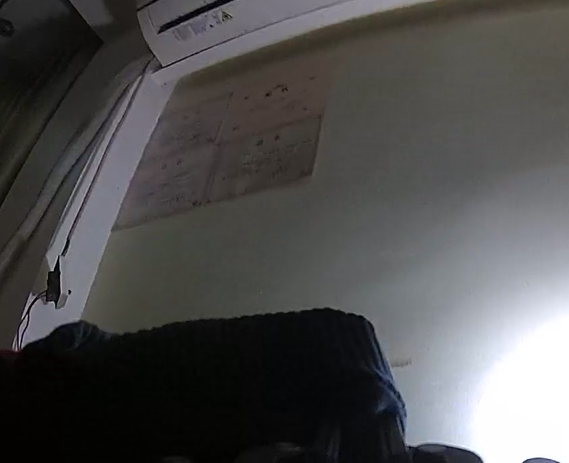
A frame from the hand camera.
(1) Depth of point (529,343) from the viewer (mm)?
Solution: 519
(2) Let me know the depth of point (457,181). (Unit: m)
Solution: 0.669
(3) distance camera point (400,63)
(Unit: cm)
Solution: 84.6
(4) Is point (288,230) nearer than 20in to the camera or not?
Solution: No.
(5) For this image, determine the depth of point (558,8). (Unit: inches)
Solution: 30.1
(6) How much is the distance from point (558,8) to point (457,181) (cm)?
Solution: 44.7
